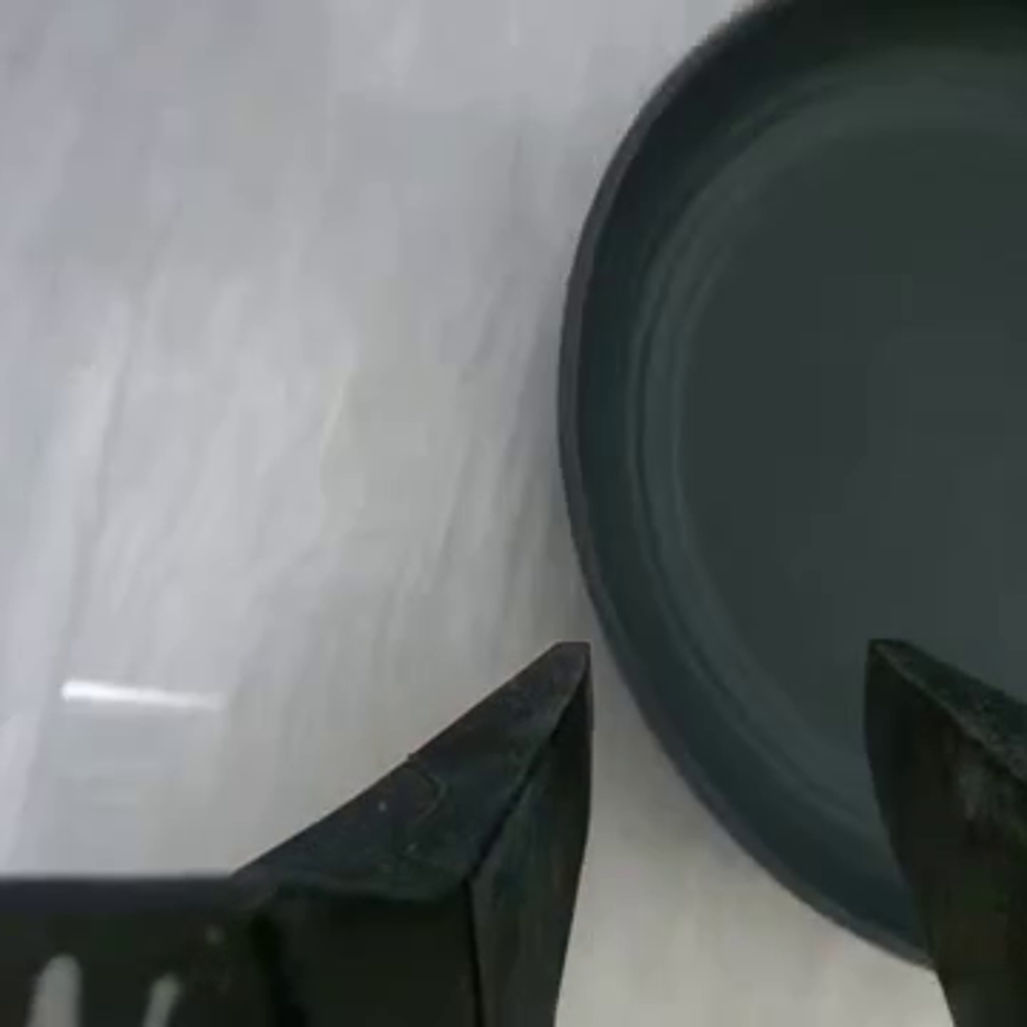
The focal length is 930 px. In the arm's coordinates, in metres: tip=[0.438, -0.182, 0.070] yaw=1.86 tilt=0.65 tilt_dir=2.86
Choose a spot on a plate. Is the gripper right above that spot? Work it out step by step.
Plate: pixel (1014, 429)
Where the gripper would land: (567, 691)
Gap right in the image ≈ 0.095 m
Gap up in the image ≈ 0.056 m
Image right, in the arm's axes = (cos(yaw), sin(yaw)) = (cos(1.86), sin(1.86)) = (-0.285, 0.958)
Image up, in the arm's axes = (-sin(yaw), cos(yaw)) = (-0.958, -0.285)
Move = gap right × image right + gap up × image up = 0.095 × (-0.285, 0.958) + 0.056 × (-0.958, -0.285) = (-0.081, 0.075) m
New position = tip + move = (0.438, -0.182) + (-0.081, 0.075) = (0.357, -0.107) m
Length of the move = √((-0.081)² + 0.075²) = 0.110 m
Lined up (within 0.02 m)? 0.110 ≥ 0.02, so no
